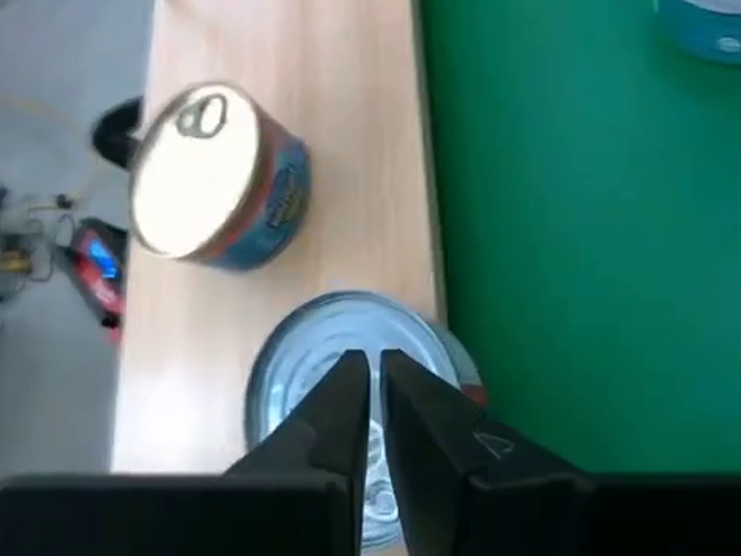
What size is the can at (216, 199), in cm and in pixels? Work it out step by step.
Actual span ≈ 7.8 cm
Opposite edges: (205, 263), (237, 88)
Span in the image = sqrt((237 - 205)^2 + (263 - 88)^2) = 178 px
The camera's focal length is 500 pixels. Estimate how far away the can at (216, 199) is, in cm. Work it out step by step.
Distance from the camera = focal length * actual span / span in the image = 500 * 7.8 / 178 = 21.9 cm
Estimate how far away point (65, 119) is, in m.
2.29
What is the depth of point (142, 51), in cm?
205.6
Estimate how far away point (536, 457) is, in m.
0.06
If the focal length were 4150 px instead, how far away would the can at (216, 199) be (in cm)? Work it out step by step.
Distance from the camera = focal length * actual span / span in the image = 4150 * 7.8 / 178 = 181.9 cm
